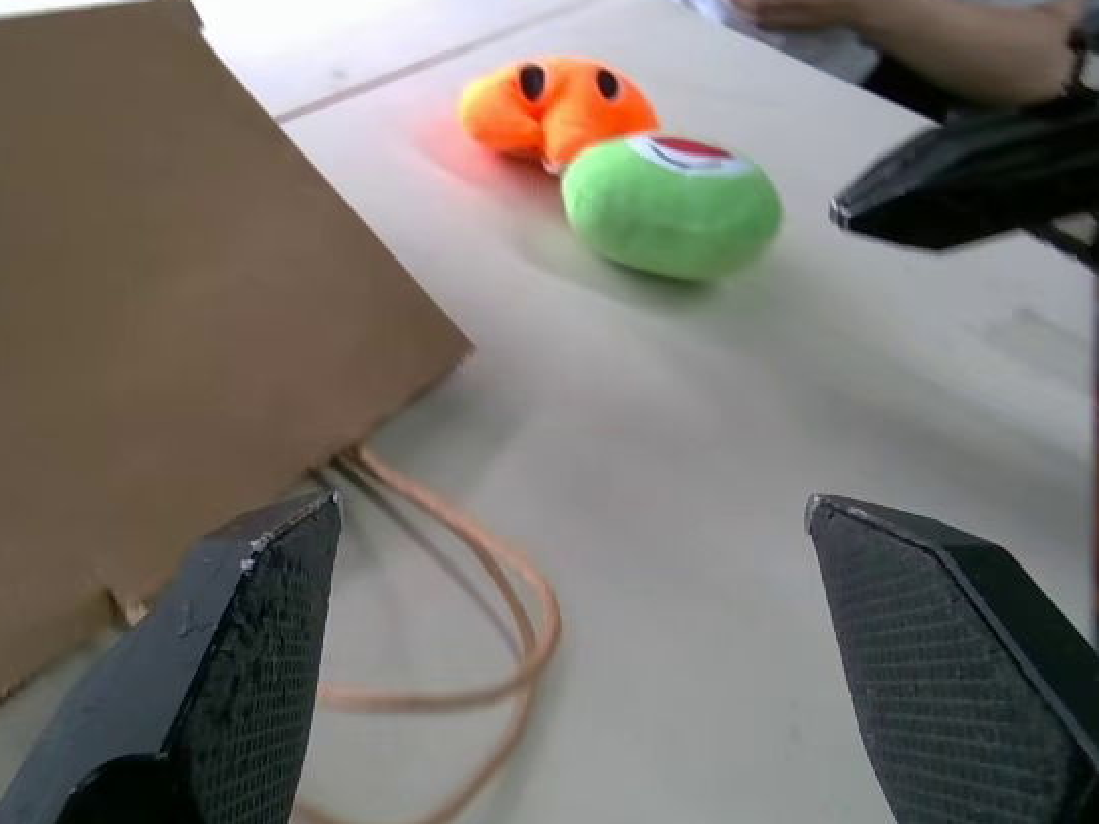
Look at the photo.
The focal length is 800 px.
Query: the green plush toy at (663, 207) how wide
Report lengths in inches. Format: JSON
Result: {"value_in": 2.1}
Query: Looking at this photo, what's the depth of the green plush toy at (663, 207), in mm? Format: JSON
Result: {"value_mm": 325}
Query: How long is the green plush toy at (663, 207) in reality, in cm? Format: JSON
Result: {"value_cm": 9.1}
